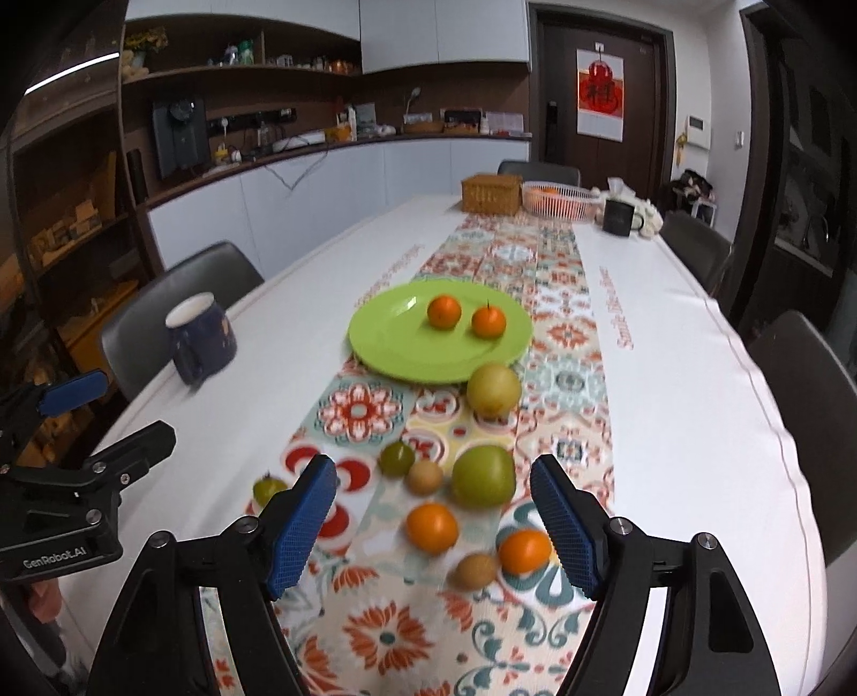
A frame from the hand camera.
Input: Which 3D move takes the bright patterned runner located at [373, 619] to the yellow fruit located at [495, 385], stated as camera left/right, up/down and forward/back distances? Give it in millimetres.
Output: right: 92 millimetres, then up: 150 millimetres, then forward: 109 millimetres
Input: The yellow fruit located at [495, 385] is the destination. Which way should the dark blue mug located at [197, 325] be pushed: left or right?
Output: right
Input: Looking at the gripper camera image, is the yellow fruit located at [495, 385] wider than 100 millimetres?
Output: nope
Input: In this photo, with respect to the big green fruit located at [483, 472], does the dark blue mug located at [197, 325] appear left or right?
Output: left
